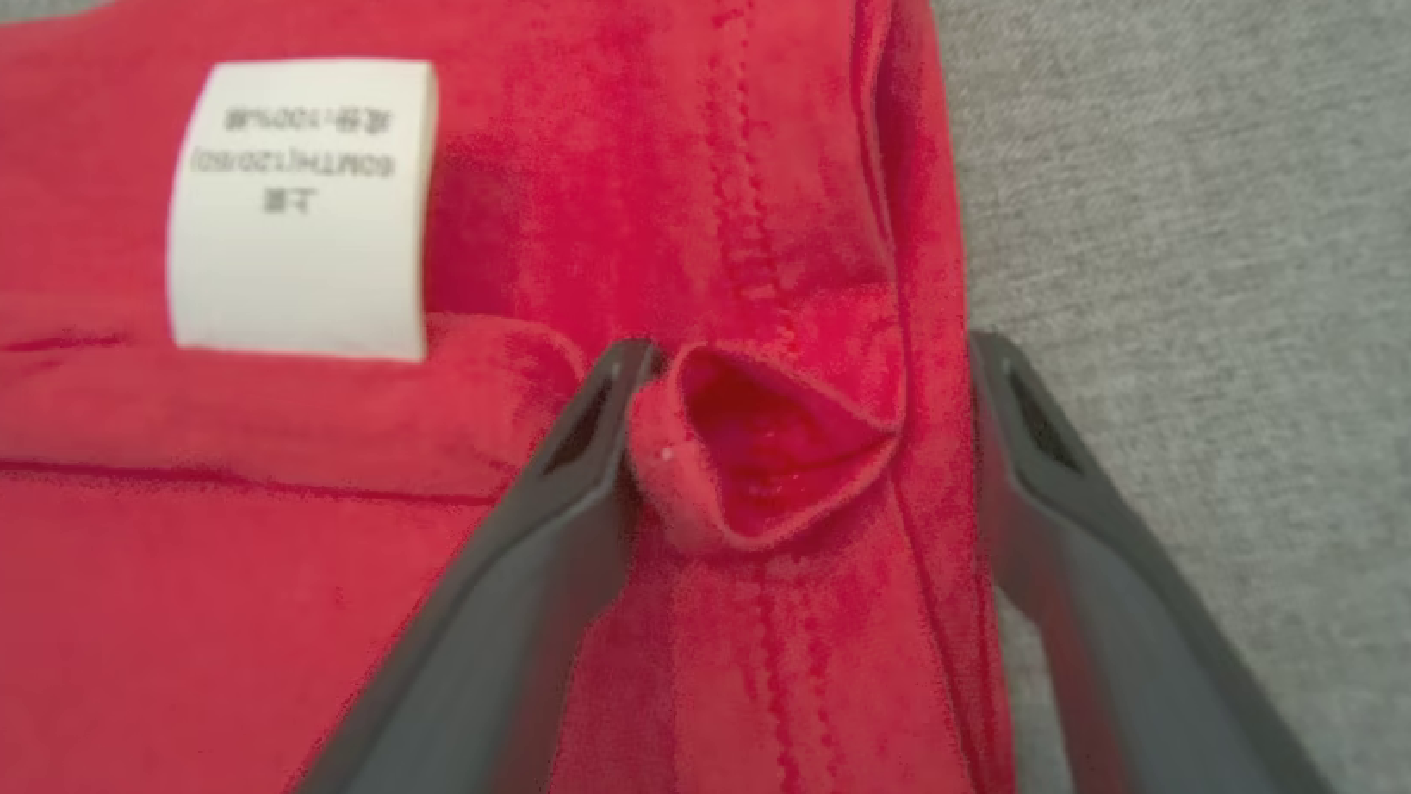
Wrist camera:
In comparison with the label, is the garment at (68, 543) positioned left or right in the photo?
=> Left
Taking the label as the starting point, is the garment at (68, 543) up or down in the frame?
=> Down
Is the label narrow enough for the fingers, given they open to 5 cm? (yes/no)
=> Yes
